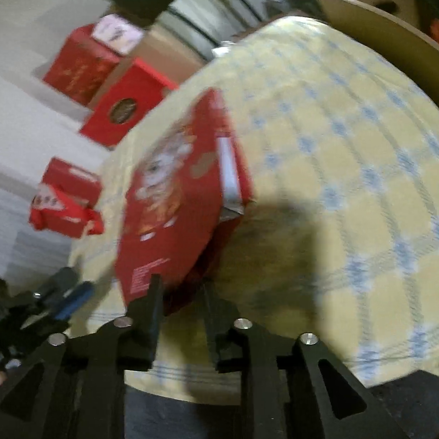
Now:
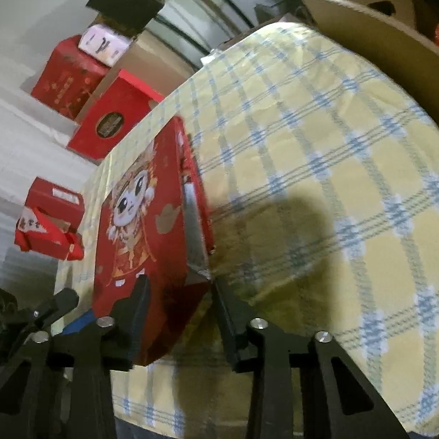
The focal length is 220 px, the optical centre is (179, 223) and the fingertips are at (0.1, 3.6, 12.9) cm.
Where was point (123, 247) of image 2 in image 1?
[152, 203]
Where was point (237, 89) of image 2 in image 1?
[261, 71]
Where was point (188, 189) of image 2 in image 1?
[225, 141]
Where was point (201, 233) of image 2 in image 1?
[237, 175]
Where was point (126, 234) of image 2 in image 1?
[158, 191]
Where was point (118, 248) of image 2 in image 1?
[147, 206]
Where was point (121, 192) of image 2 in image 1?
[153, 156]
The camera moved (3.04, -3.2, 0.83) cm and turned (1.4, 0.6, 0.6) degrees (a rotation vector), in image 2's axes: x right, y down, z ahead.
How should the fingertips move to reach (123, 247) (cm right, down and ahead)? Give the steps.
In image 1: (152, 203)
Lens distortion: small
Corrected for the turn = (152, 203) rotated by (-1.4, -0.6, -0.6) degrees = (150, 209)
Parallax in y = 209 - 247 = -38 px
Pixels from centre = 209 - 223 = -14 px
Depth = (focal length * move down - pixels from centre * move ahead) / parallax = (220 * (-3.2) - (-14) * 0.83) / (-38) = (-704 - (-11.62)) / (-38) = -692.38 / (-38) = 18.2 cm
Right of the camera: about -4.8 cm
Down from the camera: about 2.0 cm
Offset = (right, down, depth) - fingertips = (-4.8, 2.0, 18.2) - (0.1, 3.6, 12.9) = (-4.9, -1.6, 5.3) cm
Between the fingers? no
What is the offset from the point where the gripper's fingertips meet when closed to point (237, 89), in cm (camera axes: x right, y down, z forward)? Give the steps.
In image 1: (261, 71)
Lens distortion: too large to triangulate
Depth: about 19.1 cm
Right of the camera: about 6.0 cm
Down from the camera: about -13.9 cm
Offset = (right, down, depth) - fingertips = (6.0, -13.9, 19.1) - (0.1, 3.6, 12.9) = (5.9, -17.5, 6.2) cm
Between the fingers? no
